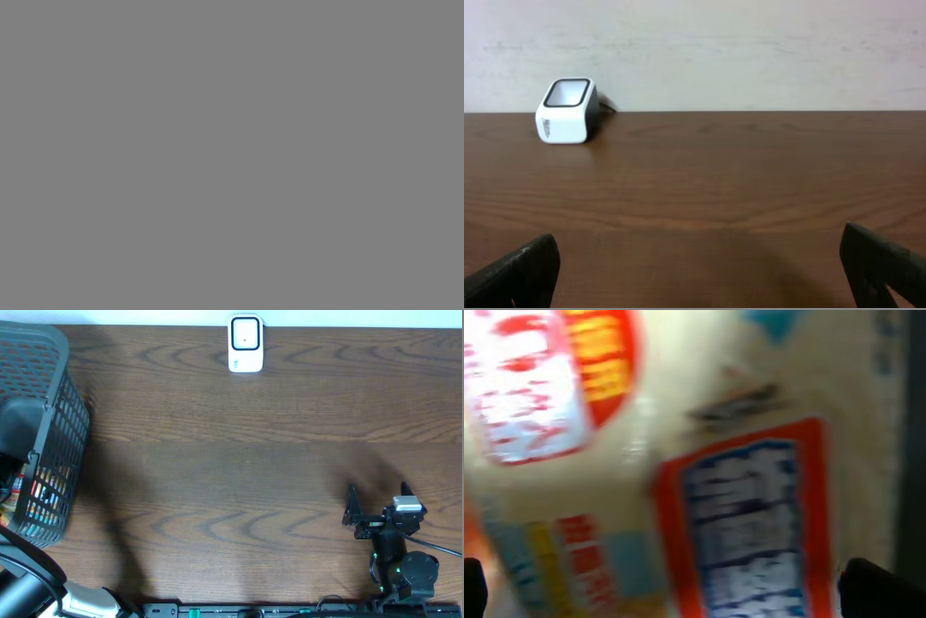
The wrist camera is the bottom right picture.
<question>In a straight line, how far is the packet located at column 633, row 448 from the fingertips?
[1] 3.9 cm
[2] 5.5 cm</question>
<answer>[1]</answer>
